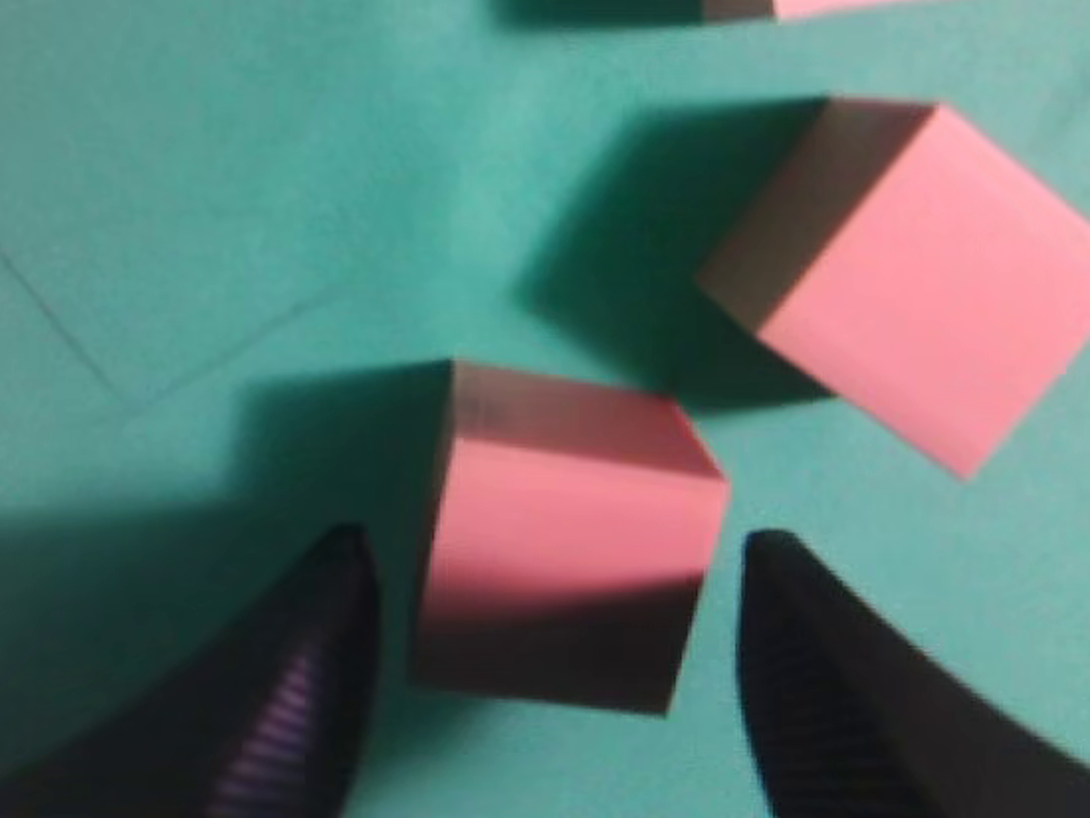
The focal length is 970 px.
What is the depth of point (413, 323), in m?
0.128
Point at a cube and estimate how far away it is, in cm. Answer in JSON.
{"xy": [563, 539], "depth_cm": 10.3}
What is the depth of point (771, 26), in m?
0.124
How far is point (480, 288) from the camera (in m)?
0.128
